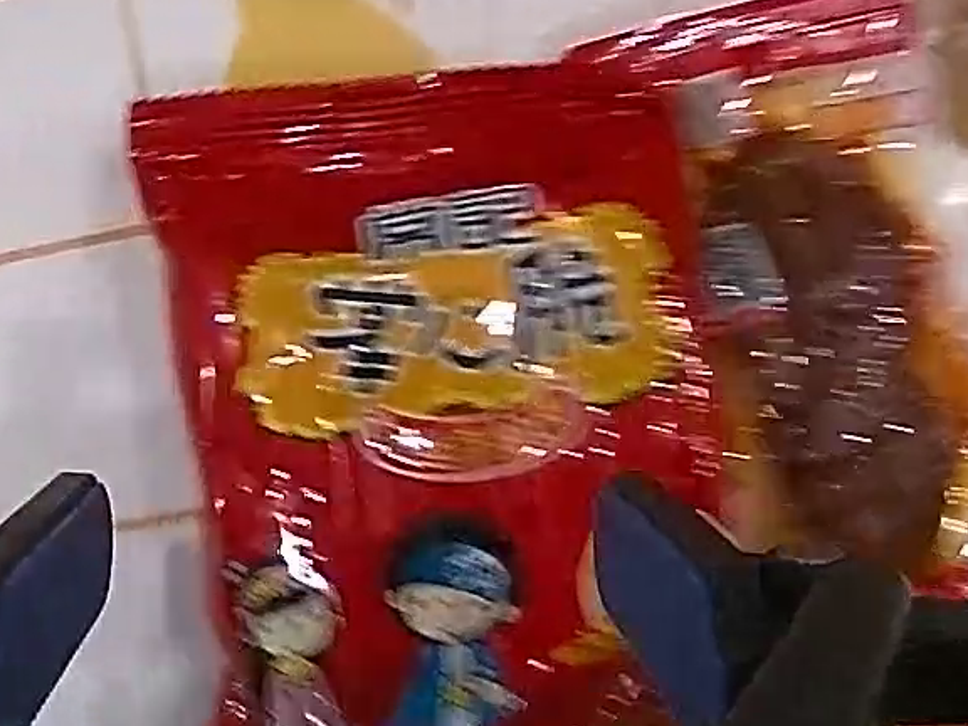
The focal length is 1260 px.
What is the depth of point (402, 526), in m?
0.18
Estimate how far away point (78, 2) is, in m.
0.22
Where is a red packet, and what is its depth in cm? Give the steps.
Pixel: (426, 288)
Edge pixels: (206, 479), (717, 421)
Size in the image = √((717 − 206)² + (479 − 421)²) = 514 px
Real size ≈ 7.6 cm
Depth = focal length × real size ÷ size in the image = 1260 × 7.6 ÷ 514 = 18.6 cm
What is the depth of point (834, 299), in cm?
19.4
